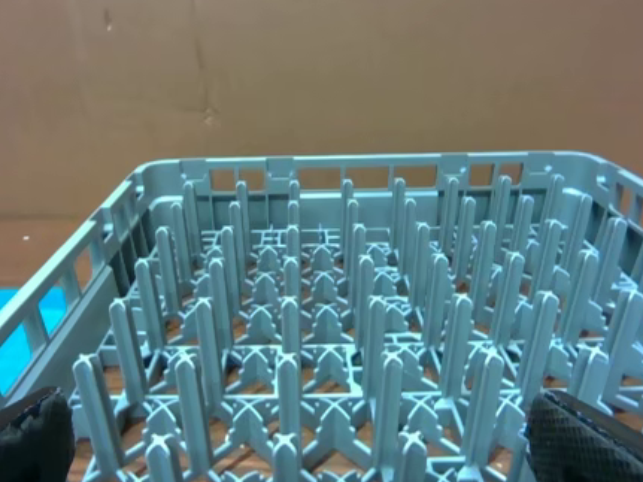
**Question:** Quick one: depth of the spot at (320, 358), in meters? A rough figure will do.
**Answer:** 0.35

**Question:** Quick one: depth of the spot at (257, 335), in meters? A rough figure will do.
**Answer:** 0.38

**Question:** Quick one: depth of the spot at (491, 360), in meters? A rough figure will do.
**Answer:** 0.25

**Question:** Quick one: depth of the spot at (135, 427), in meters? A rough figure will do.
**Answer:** 0.32

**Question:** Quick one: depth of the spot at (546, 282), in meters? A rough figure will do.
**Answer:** 0.44

